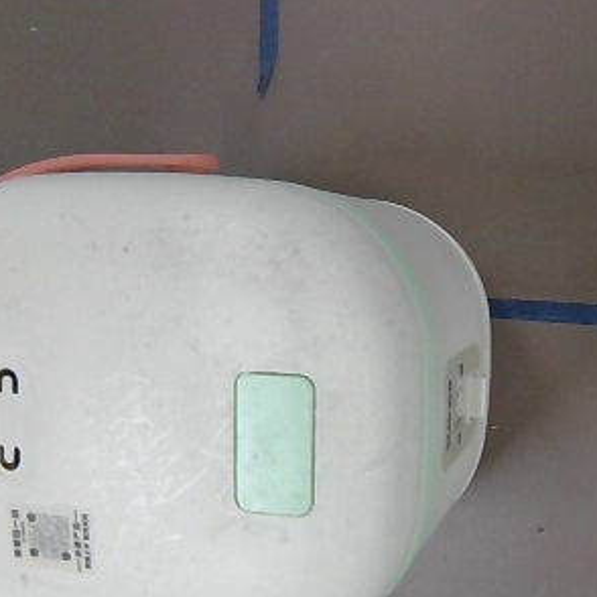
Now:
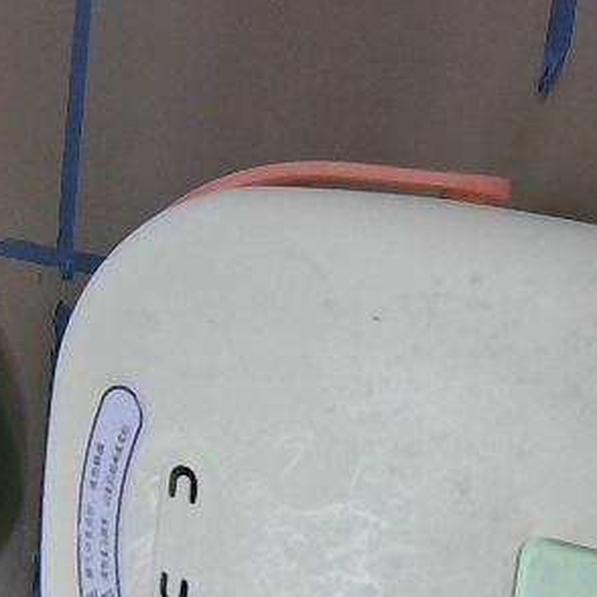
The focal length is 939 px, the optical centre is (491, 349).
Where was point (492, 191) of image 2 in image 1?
[205, 165]
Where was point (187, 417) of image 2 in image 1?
[4, 334]
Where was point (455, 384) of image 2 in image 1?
[182, 284]
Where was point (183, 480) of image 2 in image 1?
[6, 379]
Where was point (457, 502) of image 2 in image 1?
[192, 358]
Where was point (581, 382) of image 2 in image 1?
[258, 272]
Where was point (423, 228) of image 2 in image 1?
[151, 190]
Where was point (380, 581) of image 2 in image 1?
[150, 419]
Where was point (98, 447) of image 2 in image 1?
out of view
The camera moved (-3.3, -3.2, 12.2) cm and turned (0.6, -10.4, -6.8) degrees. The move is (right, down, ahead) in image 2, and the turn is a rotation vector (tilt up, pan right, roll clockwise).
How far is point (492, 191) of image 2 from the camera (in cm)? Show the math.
Same point in image 1: (205, 165)
Lens distortion: small
Without the rotation = (205, 165) rotated by (-0.6, 10.4, 6.8) degrees = (405, 160)
Parallax in x = 405 - 492 = -87 px
Pixels from centre = 405 - 491 = -86 px
Depth = (focal length * move right - pixels from centre * move ahead) / parallax = (939 * (-3.3) - (-86) * 12.2) / (-87) = (-3098.7 - (-1049.2)) / (-87) = -2049.5 / (-87) = 23.6 cm
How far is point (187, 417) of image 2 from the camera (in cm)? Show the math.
Same point in image 1: (4, 334)
Lens distortion: small
Without the rotation = (4, 334) rotated by (-0.6, 10.4, 6.8) degrees = (208, 301)
Parallax in y = 301 - 417 = -116 px
Pixels from centre = 301 - 349 = -48 px
Depth = (focal length * move down - pixels from centre * move ahead) / parallax = (939 * (-3.2) - (-48) * 12.2) / (-116) = (-3004.8 - (-585.6)) / (-116) = -2419.2 / (-116) = 20.9 cm
